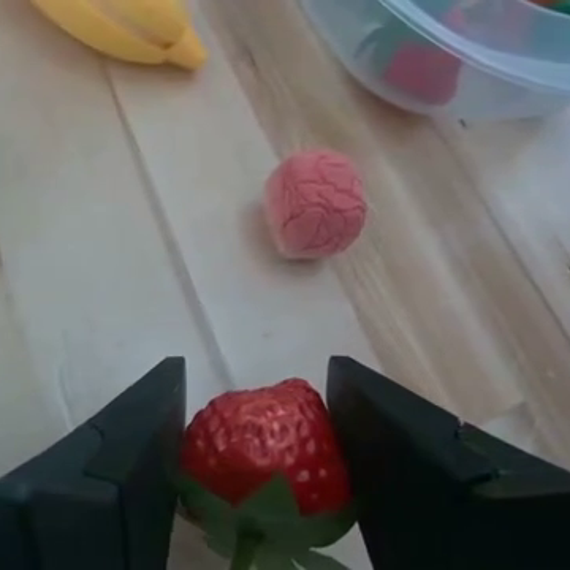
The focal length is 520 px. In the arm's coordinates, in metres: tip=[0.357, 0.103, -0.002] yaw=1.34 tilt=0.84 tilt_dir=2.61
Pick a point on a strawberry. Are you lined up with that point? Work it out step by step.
Strawberry: pixel (266, 450)
Where the gripper would land if it went straight down: (229, 395)
Offset right in the image ~ -0.007 m (measured parallel to the ground, though from here the point appears right of the landing spot)
Offset up in the image ~ -0.018 m
Image right, in the arm's axes = (cos(yaw), sin(yaw)) = (cos(1.34), sin(1.34)) = (0.229, 0.973)
Image up, in the arm's axes = (-sin(yaw), cos(yaw)) = (-0.973, 0.229)
Move = offset right * image right + offset up * image up = -0.007 * (0.229, 0.973) + (-0.018) * (-0.973, 0.229) = (0.016, -0.011) m
Goal = tip + move = (0.357, 0.103) + (0.016, -0.011) = (0.373, 0.092) m
Length of the move = sqrt(0.016**2 + (-0.011)**2) = 0.019 m
Lined up (within 0.02 m)? 0.019 < 0.02, so yes
